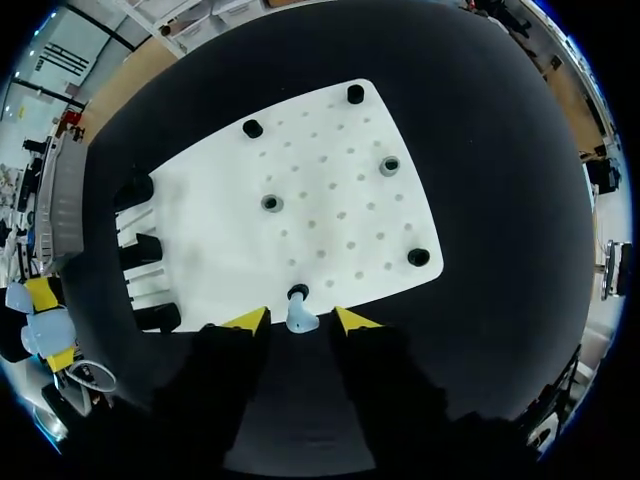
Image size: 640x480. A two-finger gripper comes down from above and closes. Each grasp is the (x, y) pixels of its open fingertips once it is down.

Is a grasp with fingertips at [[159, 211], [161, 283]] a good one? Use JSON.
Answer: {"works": true}

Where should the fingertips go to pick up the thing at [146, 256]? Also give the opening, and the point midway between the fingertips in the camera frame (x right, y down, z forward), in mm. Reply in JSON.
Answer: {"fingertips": [[158, 214], [164, 281]], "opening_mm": 58, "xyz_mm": [-125, 12, 148]}

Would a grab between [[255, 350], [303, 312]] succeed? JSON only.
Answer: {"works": false, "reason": "finger_hits_object"}

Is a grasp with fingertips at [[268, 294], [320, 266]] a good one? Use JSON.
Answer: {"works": false, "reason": "slips"}

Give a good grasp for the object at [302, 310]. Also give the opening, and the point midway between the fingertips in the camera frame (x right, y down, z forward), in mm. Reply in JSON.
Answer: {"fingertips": [[281, 318], [326, 286]], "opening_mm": 37, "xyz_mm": [-3, 44, 128]}

